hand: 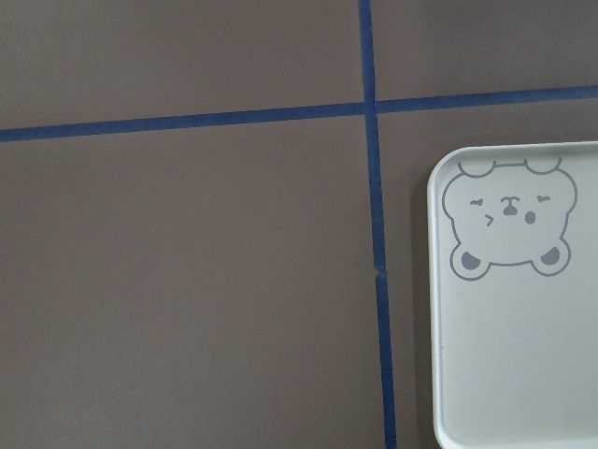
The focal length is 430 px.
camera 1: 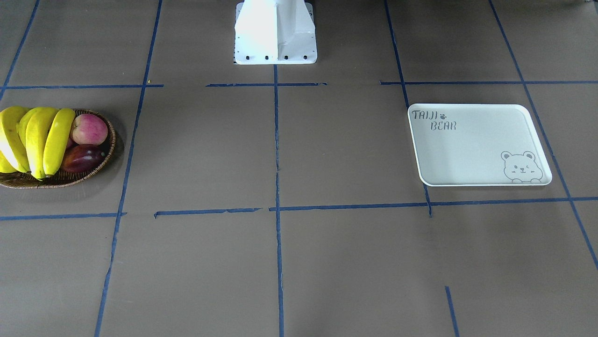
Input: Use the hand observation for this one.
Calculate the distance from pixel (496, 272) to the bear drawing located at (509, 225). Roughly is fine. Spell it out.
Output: Forty millimetres.
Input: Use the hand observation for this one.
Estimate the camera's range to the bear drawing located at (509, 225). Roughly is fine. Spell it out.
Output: Three hundred sixty-two millimetres.
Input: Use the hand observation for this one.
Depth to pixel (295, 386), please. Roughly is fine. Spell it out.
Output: Three hundred seventy-four millimetres.
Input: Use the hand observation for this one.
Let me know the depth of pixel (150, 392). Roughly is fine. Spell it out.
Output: Three hundred seventy-three millimetres.
